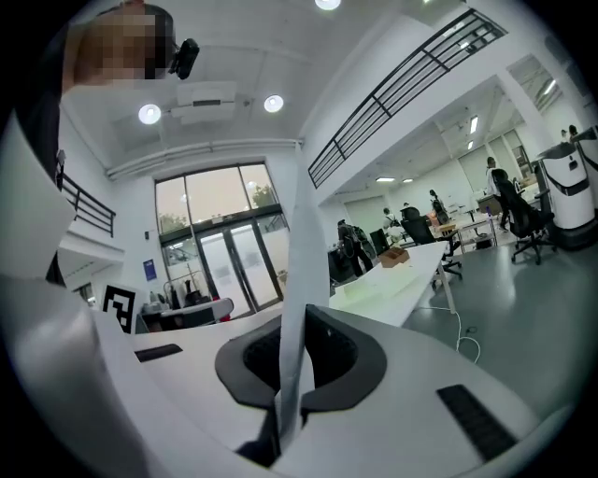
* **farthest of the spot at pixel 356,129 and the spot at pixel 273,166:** the spot at pixel 273,166
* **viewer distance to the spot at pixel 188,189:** 10.6 feet
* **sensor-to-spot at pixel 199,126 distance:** 9.7 feet
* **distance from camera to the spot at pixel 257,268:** 12.0 feet
